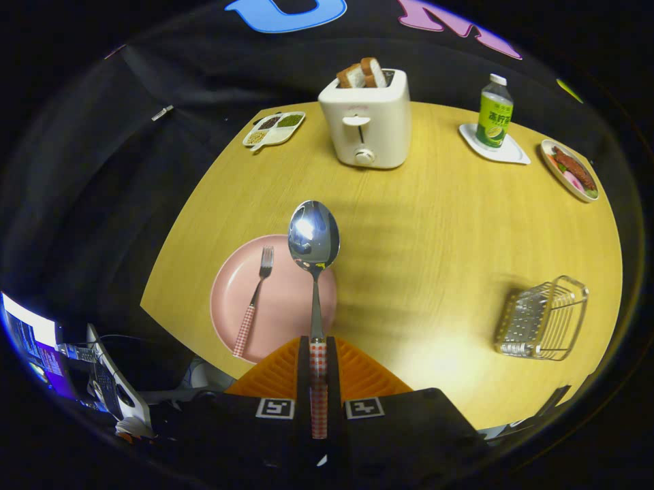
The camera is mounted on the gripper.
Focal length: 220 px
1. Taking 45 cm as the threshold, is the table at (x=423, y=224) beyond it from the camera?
no
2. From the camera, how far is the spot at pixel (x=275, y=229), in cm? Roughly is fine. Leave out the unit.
37
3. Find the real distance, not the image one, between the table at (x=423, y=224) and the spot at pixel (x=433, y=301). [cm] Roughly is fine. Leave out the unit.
13
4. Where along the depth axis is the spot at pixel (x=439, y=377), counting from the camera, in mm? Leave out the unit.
199
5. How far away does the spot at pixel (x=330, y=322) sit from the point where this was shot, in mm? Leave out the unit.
260
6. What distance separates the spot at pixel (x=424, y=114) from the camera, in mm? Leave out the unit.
447
